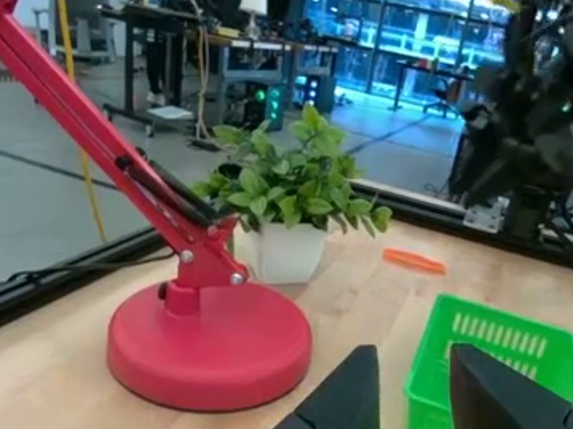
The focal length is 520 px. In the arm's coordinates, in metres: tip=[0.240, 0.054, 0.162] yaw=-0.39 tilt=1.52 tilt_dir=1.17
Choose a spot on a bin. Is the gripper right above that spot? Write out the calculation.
Bin: pixel (436, 405)
Where the gripper would land: below the image
Offset right in the image ≈ 0.054 m
Offset up in the image ≈ 0.148 m
Image right, in the arm's axes = (cos(yaw), sin(yaw)) = (cos(-0.39), sin(-0.39)) = (0.925, -0.380)
Image up, in the arm's axes = (-sin(yaw), cos(yaw)) = (0.380, 0.925)
Move = offset right × image right + offset up × image up = 0.054 × (0.925, -0.380) + 0.148 × (0.380, 0.925) = (0.106, 0.116) m
Target = tip + move = (0.240, 0.054) + (0.106, 0.116) = (0.346, 0.170) m
Distance to move = √(0.106² + 0.116²) = 0.157 m
Lined up (within 0.02 m)? 0.157 ≥ 0.02, so no
